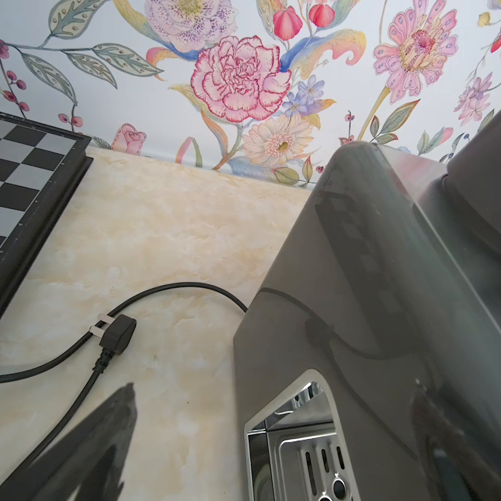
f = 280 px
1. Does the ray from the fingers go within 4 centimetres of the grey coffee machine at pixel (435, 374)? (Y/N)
N
